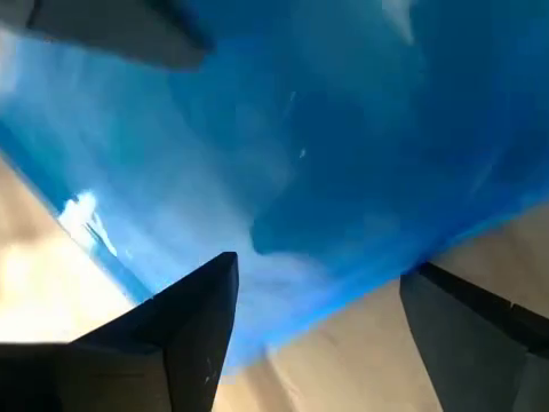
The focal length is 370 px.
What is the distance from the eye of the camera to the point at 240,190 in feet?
0.43

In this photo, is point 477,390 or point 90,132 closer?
point 477,390

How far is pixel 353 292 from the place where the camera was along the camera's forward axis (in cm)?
11.7

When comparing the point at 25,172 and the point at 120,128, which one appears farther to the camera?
the point at 25,172

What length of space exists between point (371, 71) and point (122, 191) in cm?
12.4

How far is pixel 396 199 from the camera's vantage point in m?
0.10

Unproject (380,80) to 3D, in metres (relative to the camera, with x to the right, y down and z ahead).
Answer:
(0.029, -0.034, 0.099)

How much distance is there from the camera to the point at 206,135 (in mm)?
136

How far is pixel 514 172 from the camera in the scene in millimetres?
86

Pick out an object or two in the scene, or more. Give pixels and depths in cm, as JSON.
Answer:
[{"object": "blue case", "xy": [313, 172], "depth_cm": 11.5}]

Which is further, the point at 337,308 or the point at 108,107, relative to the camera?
the point at 108,107

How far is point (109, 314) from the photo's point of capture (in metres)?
0.21

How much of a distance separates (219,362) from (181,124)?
0.09 m

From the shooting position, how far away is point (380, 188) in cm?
10.4

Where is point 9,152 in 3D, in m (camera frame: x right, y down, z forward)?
(-0.163, -0.033, 0.236)

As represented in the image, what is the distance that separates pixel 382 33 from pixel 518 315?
2.95 inches

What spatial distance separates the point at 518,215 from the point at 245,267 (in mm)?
89

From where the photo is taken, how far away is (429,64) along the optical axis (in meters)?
0.09
